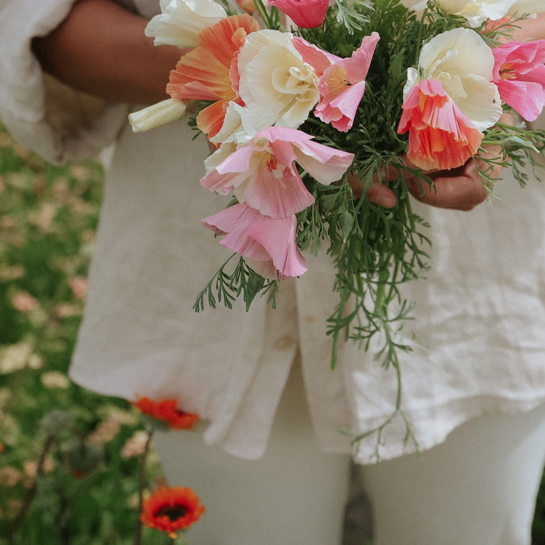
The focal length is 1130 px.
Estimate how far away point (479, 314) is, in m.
1.037
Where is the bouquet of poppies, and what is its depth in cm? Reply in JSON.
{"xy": [359, 98], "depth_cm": 73.5}
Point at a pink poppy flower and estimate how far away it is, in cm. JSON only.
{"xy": [276, 171], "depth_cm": 73.6}
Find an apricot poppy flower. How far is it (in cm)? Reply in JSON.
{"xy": [211, 70], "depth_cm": 77.8}
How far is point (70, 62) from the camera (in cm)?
100.6
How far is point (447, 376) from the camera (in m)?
1.033
